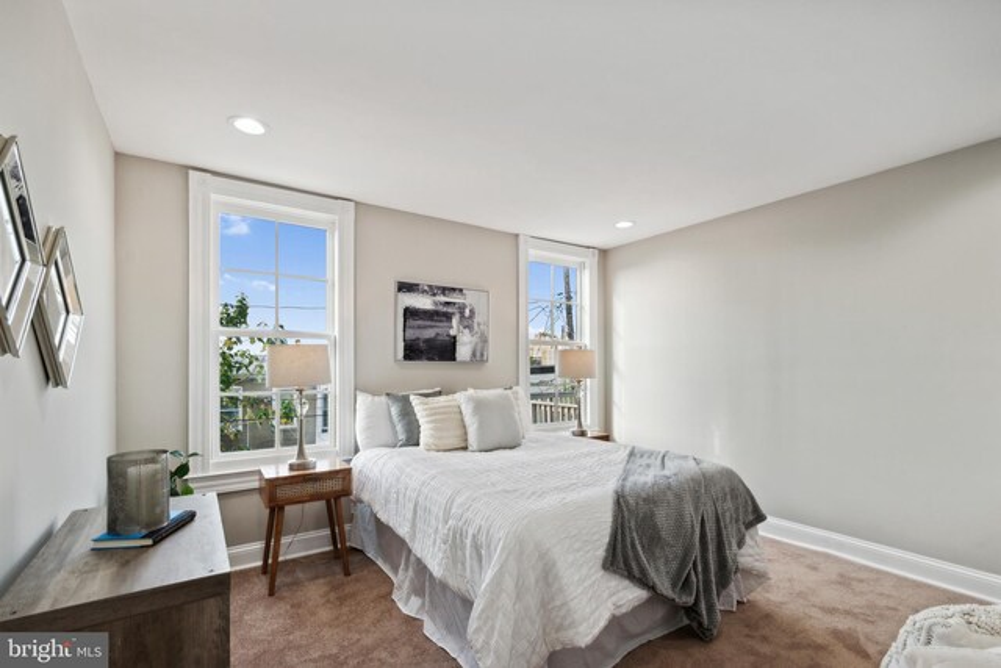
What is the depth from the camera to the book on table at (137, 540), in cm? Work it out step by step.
Edge pixels: (91, 548), (194, 518)
Physical span across the line of sight ≈ 29.0 cm
Apparent span = √((194 - 91)² + (548 - 518)²) = 107 px
Focal length ≈ 490 px
Depth = focal length × physical span / apparent span = 490 × 29.0 / 107 = 132.8 cm
